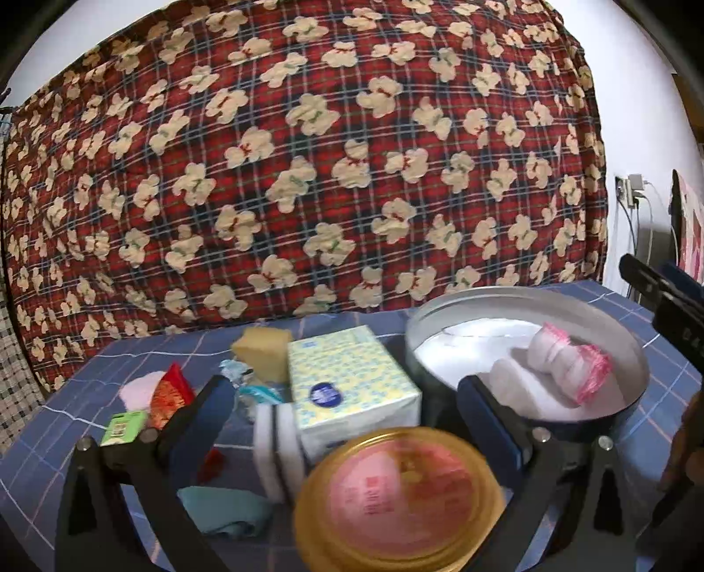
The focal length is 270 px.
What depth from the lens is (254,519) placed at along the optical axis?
0.419 feet

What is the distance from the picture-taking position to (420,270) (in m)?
0.463

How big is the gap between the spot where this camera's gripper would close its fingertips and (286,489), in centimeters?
10.0

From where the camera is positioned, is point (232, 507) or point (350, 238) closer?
point (232, 507)

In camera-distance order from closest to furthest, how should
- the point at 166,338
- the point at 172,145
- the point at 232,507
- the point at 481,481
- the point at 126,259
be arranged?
the point at 481,481, the point at 232,507, the point at 172,145, the point at 126,259, the point at 166,338

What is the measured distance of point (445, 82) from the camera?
1.080 ft

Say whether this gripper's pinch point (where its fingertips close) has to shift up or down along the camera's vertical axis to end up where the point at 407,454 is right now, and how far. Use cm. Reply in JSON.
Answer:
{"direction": "down", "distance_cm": 5.3}

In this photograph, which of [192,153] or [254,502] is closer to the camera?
[254,502]

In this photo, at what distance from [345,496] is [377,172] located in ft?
1.332

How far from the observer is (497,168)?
0.405 metres

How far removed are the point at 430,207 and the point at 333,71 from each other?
28.0 cm

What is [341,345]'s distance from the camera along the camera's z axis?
26.1 cm

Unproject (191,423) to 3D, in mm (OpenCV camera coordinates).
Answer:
(-50, 40, 71)

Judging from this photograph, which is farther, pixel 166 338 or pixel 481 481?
pixel 166 338

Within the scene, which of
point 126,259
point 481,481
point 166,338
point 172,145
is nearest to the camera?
point 481,481

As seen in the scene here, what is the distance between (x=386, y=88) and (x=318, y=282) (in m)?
0.344

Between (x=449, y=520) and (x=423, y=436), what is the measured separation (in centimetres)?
5.9

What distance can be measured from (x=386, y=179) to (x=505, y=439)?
398 mm

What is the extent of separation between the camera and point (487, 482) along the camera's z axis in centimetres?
10.2

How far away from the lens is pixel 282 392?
28.3 cm

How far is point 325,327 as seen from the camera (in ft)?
1.380

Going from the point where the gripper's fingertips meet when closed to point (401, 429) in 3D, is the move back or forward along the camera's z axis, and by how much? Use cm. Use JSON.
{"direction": "forward", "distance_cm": 2.0}

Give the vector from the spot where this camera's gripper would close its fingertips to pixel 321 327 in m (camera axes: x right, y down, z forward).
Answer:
(-0.035, 0.007, 0.295)

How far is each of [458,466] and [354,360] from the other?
0.133m

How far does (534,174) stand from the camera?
1.326ft

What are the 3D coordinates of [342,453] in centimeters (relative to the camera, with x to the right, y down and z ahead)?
(-0.1, 8.9, 14.0)

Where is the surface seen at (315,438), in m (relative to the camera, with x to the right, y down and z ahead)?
(-0.021, 0.098, 0.174)
